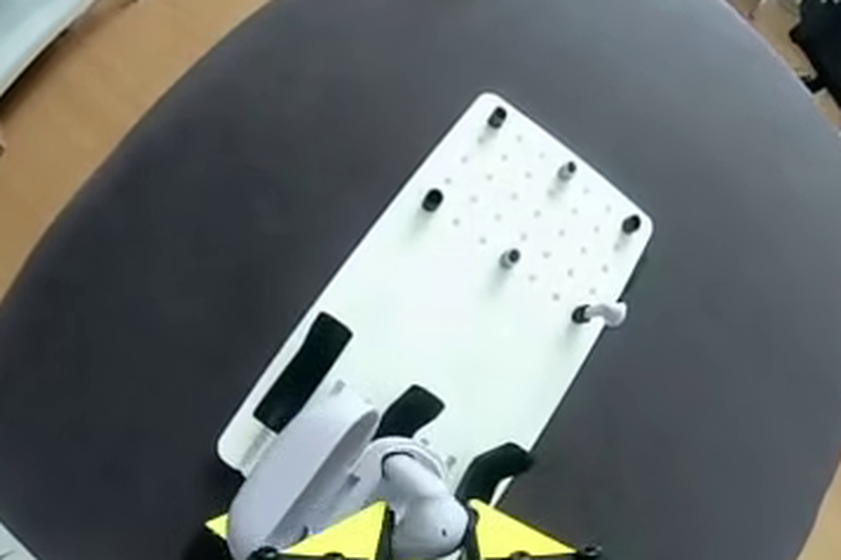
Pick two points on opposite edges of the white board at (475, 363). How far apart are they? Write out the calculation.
True span ≈ 15.7 cm
Opposite edges: (344, 265), (548, 418)
Span in the image = √((548 - 344)² + (418 - 265)²) = 255 px
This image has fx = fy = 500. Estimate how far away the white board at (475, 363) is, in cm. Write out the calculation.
Depth = focal length × true span / span in the image = 500 × 15.7 / 255 = 30.8 cm
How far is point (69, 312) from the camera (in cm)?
24.9
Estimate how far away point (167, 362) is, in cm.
26.3
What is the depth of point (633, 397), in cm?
32.7
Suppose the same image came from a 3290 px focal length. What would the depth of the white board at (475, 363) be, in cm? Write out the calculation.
Depth = focal length × true span / span in the image = 3290 × 15.7 / 255 = 202.6 cm
